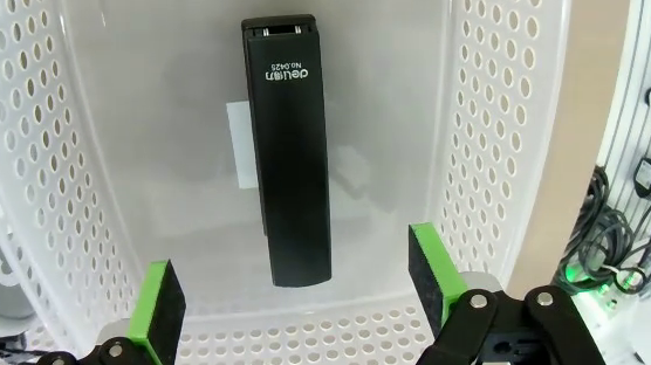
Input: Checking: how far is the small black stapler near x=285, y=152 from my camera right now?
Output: About 17.7 cm.
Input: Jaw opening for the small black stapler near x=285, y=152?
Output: It's about 3.0 cm across.
